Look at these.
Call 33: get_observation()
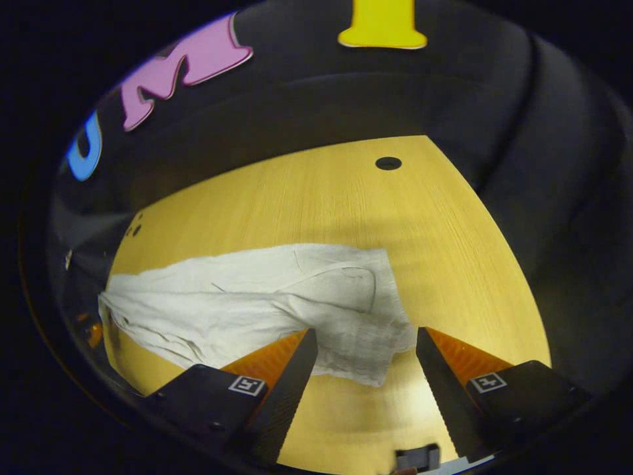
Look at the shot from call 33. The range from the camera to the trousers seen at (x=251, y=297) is 286 mm.
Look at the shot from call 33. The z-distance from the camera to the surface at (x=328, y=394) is 172 mm.
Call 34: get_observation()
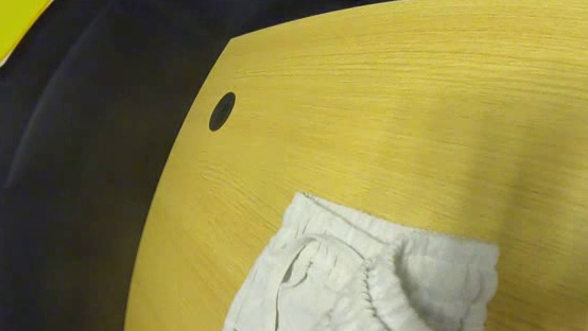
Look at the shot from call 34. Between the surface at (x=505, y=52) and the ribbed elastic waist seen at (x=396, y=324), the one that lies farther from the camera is the surface at (x=505, y=52).
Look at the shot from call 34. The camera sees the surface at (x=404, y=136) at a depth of 198 mm.
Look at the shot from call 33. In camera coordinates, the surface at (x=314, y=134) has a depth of 461 mm.
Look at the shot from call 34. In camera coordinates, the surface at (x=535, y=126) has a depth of 136 mm.
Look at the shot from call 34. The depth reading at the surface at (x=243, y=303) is 242 mm.
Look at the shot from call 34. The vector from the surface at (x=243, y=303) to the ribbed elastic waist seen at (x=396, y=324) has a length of 176 mm.
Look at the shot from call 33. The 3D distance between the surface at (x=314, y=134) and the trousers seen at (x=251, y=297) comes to 426 mm.
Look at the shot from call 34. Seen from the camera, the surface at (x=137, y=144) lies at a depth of 484 mm.
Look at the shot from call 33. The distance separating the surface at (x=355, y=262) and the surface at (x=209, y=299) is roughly 246 mm.
